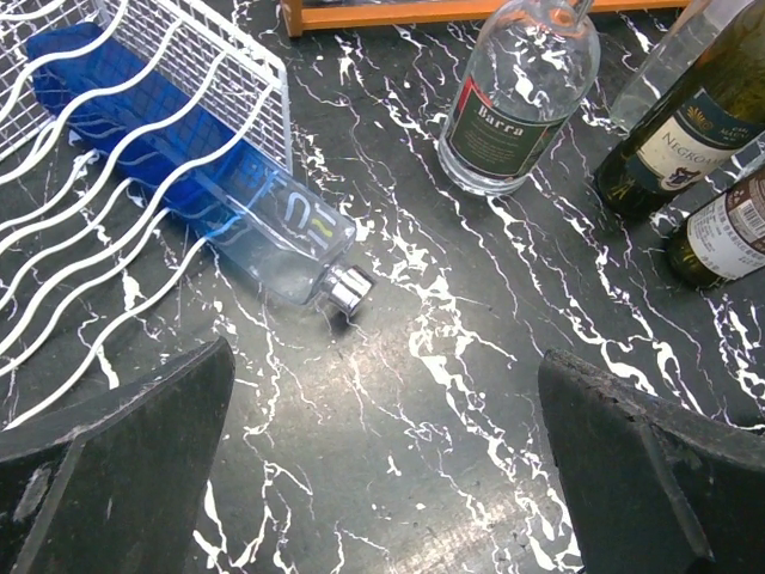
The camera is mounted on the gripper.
Prompt: To make the centring error on the bottle at (534, 60) worse, should the camera be rotated left or right?
Response: left

Prompt: Which half of the frame is the worse place to drop a tool that must not touch the bottle at (534, 60), left or right?
Response: right

